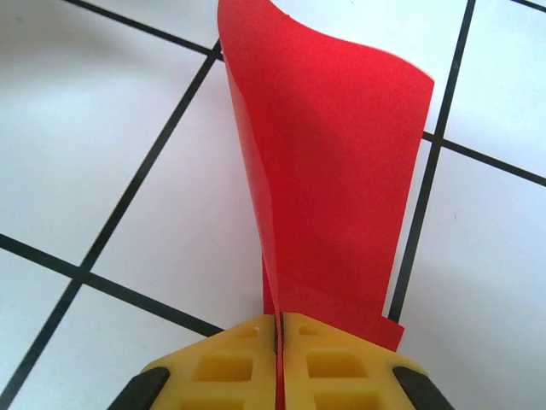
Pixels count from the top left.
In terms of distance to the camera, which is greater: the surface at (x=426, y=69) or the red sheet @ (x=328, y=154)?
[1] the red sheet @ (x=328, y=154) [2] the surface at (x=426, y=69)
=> 2
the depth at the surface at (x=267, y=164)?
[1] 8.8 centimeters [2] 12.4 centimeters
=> 2
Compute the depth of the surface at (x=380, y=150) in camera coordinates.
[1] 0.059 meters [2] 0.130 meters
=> 2
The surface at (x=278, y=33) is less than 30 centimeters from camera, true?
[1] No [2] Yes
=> 2
